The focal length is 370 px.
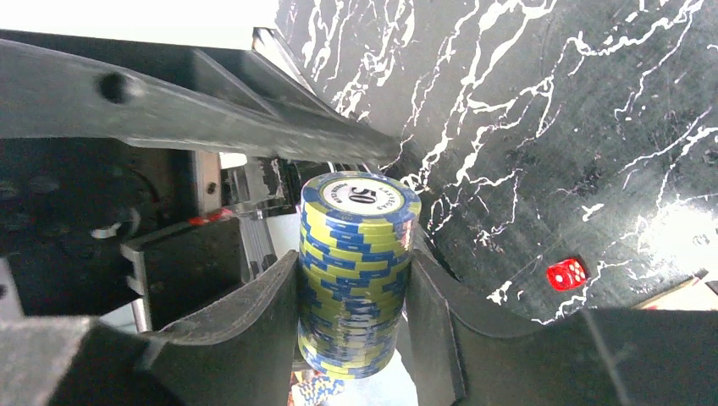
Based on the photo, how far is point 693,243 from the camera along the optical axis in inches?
7.90

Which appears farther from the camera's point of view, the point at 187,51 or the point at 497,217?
the point at 497,217

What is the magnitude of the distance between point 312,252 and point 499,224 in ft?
0.732

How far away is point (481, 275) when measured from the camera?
1.049ft

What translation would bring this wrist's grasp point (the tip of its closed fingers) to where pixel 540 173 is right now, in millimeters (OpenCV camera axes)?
(133, -43, 115)

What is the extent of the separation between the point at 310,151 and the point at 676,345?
9.4 centimetres

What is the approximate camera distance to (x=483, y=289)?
321mm

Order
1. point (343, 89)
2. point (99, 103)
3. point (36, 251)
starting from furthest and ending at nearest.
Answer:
point (343, 89), point (36, 251), point (99, 103)

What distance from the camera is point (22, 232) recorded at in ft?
0.345

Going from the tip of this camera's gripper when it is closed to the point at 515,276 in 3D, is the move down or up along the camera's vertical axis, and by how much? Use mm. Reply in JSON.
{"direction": "down", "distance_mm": 37}

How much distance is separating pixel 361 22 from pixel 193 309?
347mm

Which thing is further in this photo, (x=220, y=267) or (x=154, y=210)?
(x=220, y=267)

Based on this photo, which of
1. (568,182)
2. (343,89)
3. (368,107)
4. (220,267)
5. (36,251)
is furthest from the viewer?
(343,89)

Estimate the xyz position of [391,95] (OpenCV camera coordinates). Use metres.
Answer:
(0.033, -0.115, 0.377)

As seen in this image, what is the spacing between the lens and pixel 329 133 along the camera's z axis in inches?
4.37

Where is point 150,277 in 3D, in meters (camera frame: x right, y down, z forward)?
(-0.081, 0.028, 0.141)

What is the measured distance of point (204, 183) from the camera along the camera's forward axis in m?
0.157

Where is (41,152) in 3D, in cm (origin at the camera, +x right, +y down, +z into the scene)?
(-9.1, -1.6, 10.4)

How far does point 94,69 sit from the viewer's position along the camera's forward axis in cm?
8.8

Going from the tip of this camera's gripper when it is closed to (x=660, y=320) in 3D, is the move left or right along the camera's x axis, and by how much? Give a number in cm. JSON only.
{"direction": "right", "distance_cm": 3.0}

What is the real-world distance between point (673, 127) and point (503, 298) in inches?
6.62

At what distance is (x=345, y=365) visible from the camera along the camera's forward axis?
12.9cm

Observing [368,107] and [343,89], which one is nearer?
[368,107]

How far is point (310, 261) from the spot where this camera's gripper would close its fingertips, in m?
0.034

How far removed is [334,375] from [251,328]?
6.9 cm

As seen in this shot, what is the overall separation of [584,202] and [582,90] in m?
0.073

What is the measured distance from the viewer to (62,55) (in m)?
0.086
